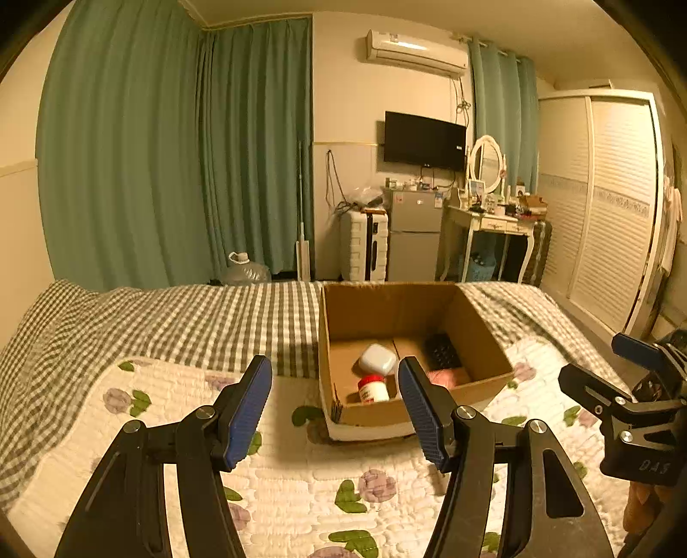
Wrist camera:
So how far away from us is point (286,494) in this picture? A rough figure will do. 8 inches
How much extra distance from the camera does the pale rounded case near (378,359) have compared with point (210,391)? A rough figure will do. 2 inches
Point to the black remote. (439,352)
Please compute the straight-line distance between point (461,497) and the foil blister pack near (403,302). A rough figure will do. Foil blister pack not visible
